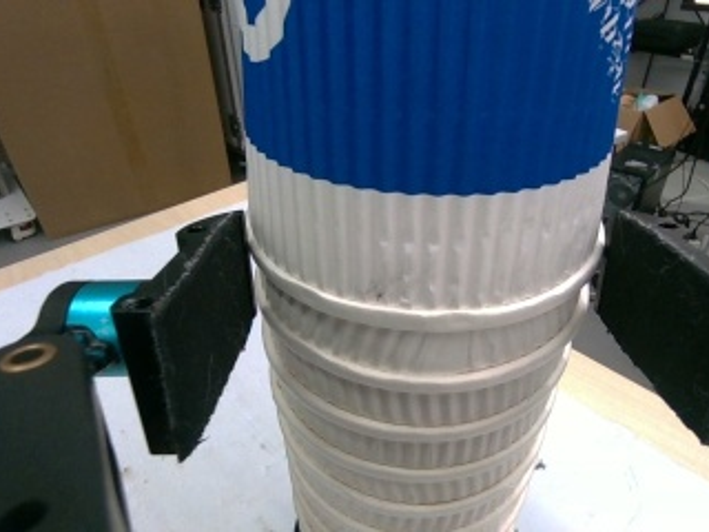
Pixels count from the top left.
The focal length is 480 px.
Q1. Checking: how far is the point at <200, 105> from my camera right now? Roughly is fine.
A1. I'd estimate 193 cm.

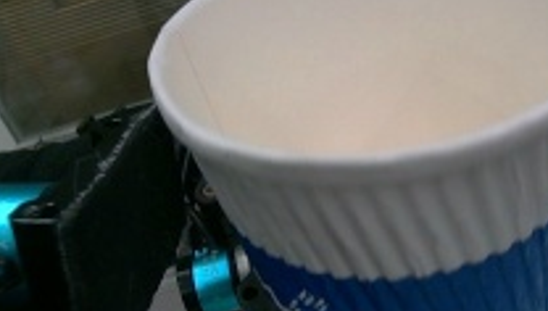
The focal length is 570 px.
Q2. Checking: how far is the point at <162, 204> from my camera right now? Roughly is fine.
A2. I'd estimate 10 cm.

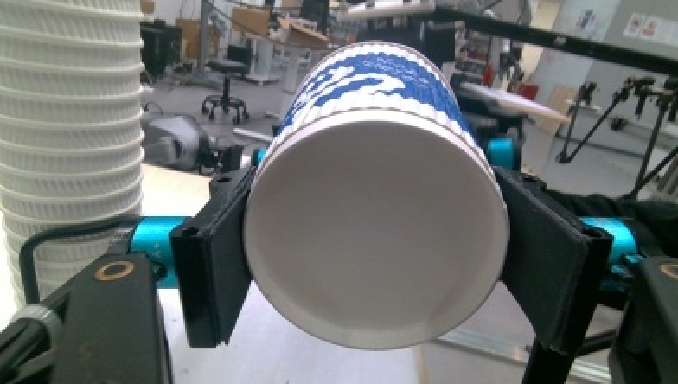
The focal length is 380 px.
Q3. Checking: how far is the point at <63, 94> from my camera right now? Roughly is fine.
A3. I'd estimate 19 cm.

